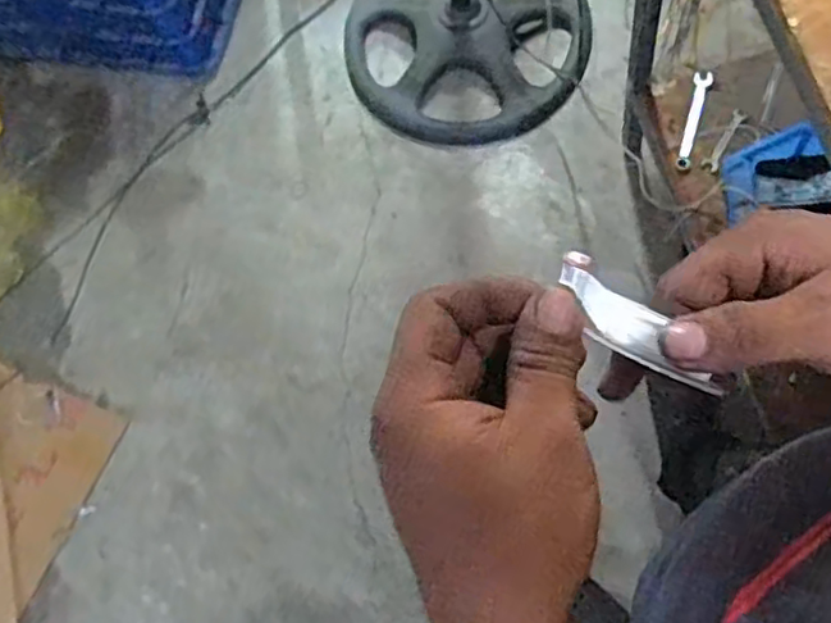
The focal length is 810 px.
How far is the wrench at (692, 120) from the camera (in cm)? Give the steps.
Opposite edges: (705, 70), (684, 169)
Physical size across the line of sight ~ 16.1 cm
Apparent size = sqrt((705 - 684)**2 + (169 - 70)**2) = 101 px
Distance = focal length * physical size / apparent size = 810 * 16.1 / 101 = 129.1 cm
